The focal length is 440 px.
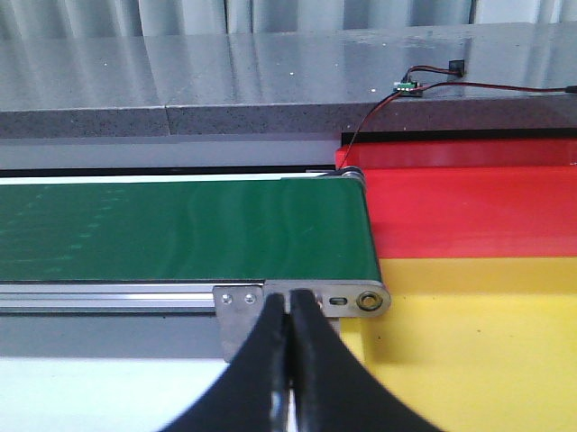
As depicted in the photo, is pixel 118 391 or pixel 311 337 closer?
pixel 311 337

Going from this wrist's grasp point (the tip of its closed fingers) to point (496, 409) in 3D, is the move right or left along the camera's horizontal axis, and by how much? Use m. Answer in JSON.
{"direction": "right", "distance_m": 0.127}

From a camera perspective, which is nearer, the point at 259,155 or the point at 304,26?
the point at 259,155

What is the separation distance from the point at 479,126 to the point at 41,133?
1.835 ft

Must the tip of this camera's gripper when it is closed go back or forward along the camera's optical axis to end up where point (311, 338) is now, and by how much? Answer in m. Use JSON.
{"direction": "back", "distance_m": 0.029}

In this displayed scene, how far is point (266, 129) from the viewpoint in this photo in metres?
0.56

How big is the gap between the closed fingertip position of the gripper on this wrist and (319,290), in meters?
0.17

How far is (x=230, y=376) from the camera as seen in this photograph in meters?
0.08

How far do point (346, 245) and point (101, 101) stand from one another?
1.418ft

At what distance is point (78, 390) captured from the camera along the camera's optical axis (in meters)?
0.31

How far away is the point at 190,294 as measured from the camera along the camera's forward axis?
11.66 inches

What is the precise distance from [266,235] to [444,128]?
31.6 centimetres

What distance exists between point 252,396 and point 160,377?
27.4 centimetres

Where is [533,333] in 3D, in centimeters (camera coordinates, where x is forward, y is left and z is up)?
(32.7, -18.1, -9.3)

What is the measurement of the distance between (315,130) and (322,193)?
18.7cm

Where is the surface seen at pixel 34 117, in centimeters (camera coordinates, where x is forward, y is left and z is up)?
(58.0, 32.5, 11.4)

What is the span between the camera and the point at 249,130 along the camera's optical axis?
56.7 centimetres

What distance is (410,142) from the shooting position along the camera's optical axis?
0.57 metres

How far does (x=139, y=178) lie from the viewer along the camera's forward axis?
0.60 meters

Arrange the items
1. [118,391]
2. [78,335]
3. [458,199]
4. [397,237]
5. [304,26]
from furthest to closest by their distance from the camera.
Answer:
[304,26] → [458,199] → [397,237] → [78,335] → [118,391]

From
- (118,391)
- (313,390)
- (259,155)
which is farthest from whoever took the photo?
(259,155)

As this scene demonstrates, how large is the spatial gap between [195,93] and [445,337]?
0.45m

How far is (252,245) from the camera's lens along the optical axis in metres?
0.33

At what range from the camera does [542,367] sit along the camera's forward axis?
0.984ft

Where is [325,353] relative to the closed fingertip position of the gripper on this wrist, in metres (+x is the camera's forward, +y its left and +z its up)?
(-0.034, -0.004, 0.005)

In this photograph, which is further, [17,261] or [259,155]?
[259,155]

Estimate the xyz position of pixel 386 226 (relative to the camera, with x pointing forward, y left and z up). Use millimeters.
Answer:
(460, -104, -21)
